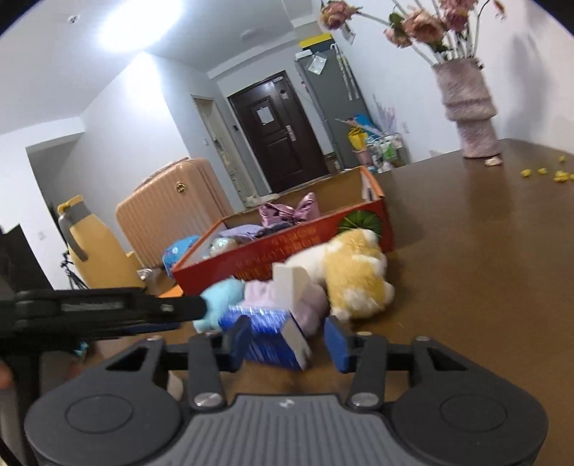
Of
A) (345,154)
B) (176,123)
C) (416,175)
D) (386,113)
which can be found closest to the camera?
(416,175)

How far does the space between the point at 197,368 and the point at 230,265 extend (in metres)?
0.293

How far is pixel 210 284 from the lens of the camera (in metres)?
0.382

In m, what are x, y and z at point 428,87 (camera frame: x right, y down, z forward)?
(0.669, -0.822, 0.951)

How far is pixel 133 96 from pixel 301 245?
10.621 ft

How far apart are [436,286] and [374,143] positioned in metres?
1.943

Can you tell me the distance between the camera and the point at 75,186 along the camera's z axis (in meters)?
2.865

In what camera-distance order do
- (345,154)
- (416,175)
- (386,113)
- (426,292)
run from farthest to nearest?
(345,154), (386,113), (416,175), (426,292)

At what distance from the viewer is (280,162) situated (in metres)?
4.596

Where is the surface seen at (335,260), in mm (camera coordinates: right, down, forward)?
(44, 1, 246)

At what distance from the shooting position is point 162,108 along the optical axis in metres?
2.339

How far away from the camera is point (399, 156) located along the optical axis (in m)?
1.830

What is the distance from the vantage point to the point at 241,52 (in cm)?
339.6

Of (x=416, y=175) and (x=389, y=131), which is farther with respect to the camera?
(x=389, y=131)

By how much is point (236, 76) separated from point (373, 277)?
16.419 ft

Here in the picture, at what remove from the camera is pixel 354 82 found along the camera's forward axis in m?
2.410

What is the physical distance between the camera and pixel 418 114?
125.4cm

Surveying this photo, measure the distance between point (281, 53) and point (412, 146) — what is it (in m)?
3.531

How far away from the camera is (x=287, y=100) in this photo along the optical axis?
4.059 m

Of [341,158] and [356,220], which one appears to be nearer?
[356,220]

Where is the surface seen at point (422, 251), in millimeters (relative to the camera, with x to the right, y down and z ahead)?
(156, -9, 283)

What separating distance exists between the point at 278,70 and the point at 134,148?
2.826 m

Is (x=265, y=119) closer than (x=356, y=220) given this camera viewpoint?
No
